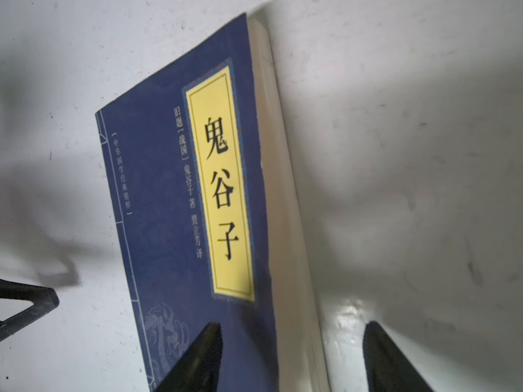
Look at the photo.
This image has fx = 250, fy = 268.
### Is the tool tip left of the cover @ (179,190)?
No

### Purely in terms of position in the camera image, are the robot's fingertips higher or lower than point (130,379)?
Higher

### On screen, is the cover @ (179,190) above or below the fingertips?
Above

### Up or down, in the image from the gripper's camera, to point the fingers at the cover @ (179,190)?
Up

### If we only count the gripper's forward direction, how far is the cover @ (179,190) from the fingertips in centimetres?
5.5 cm

